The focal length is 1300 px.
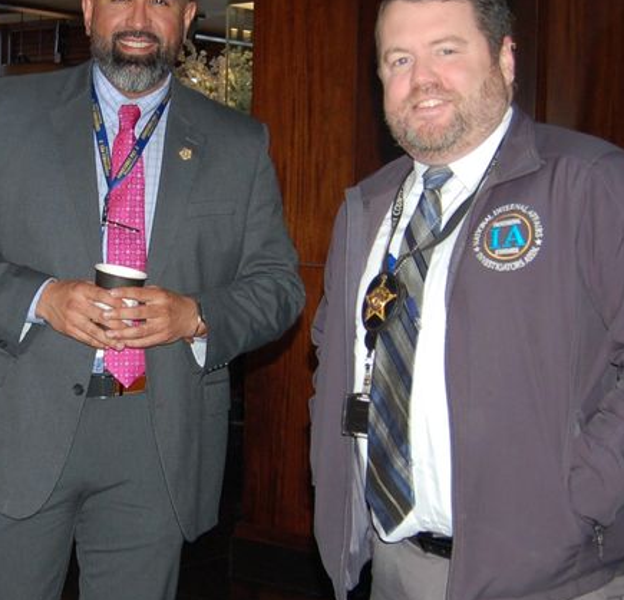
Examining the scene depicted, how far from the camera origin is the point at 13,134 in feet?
8.60

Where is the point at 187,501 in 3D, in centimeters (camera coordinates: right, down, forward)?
(-26, 41, 266)

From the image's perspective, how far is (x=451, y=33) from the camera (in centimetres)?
195

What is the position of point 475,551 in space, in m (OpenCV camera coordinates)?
(0.24, 0.36, 1.88)

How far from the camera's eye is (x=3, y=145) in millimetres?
2614

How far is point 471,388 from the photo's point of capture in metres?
1.87

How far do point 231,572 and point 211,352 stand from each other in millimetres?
2828

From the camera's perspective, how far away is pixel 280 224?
2847 millimetres

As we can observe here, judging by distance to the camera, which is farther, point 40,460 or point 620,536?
point 40,460

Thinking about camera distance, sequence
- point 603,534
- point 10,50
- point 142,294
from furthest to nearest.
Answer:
point 10,50 → point 142,294 → point 603,534

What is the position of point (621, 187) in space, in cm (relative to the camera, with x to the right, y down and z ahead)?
(44, -16, 184)

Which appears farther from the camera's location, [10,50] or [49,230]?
[10,50]

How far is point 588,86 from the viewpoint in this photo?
6619 millimetres

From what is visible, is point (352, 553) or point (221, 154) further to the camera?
point (221, 154)

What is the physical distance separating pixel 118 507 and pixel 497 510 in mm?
1026

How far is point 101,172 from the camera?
8.70 ft

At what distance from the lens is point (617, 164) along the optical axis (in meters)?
1.86

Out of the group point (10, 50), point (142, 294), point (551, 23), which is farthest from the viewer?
point (10, 50)

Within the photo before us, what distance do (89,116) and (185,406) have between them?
2.08ft

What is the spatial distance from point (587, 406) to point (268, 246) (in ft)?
3.52

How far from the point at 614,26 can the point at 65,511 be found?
15.6ft

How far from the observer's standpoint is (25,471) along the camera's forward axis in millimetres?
2536

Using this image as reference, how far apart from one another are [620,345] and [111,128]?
129 cm
